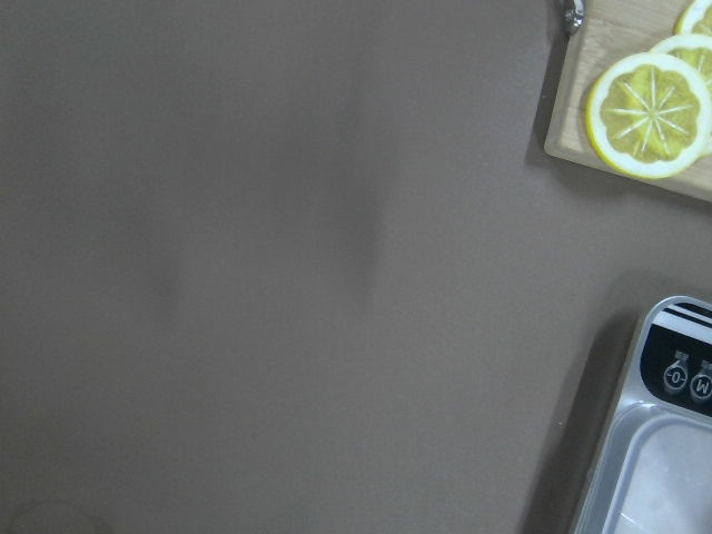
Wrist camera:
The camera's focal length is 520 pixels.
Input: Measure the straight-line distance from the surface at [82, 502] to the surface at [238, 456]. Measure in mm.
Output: 74 millimetres
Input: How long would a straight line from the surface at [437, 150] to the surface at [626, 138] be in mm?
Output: 87 millimetres
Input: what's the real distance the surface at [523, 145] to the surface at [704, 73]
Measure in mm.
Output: 87 millimetres
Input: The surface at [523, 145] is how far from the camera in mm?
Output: 258 millimetres
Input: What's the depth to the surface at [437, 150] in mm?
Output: 254 millimetres
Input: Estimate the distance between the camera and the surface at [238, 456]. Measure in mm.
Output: 247 millimetres
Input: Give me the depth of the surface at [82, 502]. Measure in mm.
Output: 239 millimetres
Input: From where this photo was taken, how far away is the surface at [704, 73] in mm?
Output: 241 millimetres
